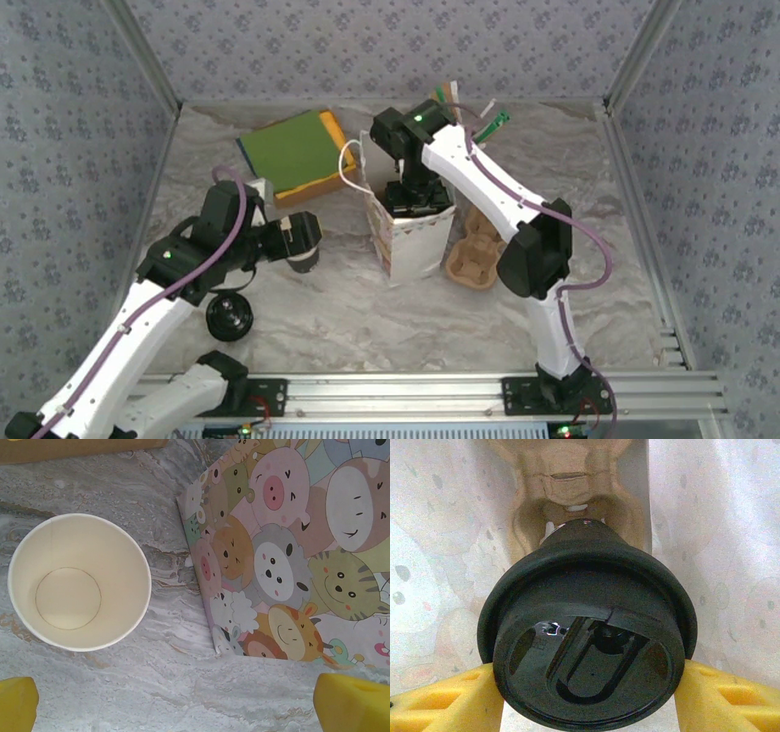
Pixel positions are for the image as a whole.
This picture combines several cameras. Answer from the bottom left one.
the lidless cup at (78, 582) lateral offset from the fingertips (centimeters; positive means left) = 9
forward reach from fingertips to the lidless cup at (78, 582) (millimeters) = 180
